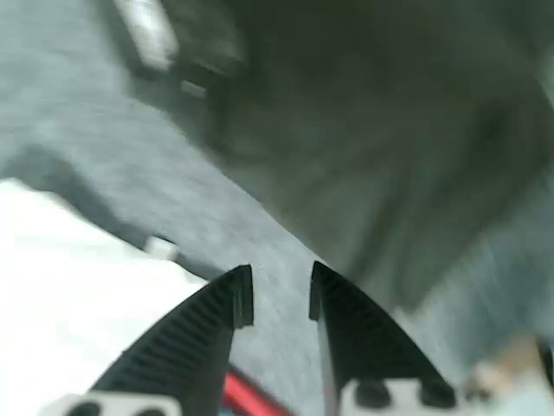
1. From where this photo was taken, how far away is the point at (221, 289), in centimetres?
The camera is 11.7 cm from the point at (221, 289).
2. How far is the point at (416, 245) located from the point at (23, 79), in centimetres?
Estimated: 23.0 cm.
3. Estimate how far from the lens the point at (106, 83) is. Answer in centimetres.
Looks like 20.7 cm.
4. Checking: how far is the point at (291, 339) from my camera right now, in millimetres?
It's 236 mm away.
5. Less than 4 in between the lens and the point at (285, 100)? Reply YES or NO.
NO
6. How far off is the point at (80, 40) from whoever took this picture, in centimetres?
About 20.2 cm.
